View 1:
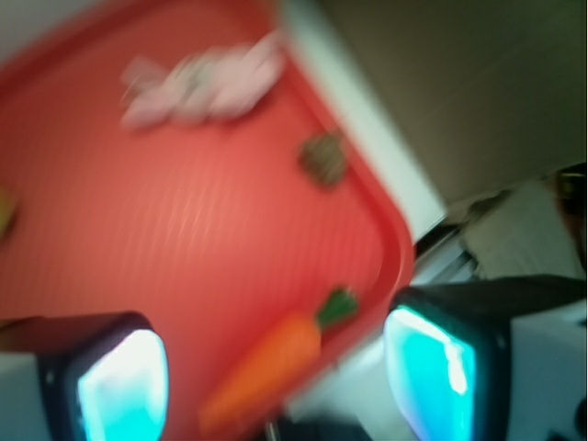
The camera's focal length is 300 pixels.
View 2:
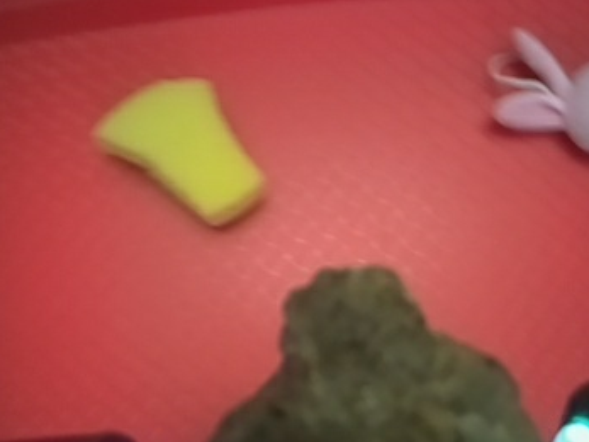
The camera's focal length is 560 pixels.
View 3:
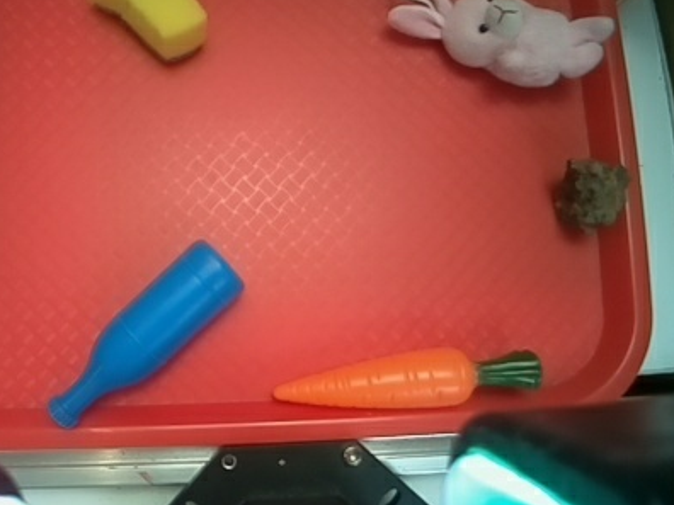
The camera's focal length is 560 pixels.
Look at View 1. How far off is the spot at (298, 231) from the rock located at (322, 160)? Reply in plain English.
Just about 5.4 cm.
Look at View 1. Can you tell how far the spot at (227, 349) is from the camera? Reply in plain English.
Looks like 20.5 cm.
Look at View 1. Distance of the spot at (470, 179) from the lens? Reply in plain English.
21.8 cm from the camera.
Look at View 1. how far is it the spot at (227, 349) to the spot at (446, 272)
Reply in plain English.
Estimated: 16.7 cm.
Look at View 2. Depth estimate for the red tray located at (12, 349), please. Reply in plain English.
Roughly 22.7 cm.
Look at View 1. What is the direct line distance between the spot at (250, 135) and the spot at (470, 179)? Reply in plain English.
Straight line: 16.7 cm.
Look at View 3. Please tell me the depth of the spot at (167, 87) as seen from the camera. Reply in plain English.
Roughly 29.4 cm from the viewpoint.
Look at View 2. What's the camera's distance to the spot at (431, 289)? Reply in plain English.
22.4 cm, roughly.
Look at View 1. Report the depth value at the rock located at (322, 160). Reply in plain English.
It's 21.9 cm away.
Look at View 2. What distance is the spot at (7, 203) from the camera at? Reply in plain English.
The depth is 23.8 cm.
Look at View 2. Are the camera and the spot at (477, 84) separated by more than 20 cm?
Yes
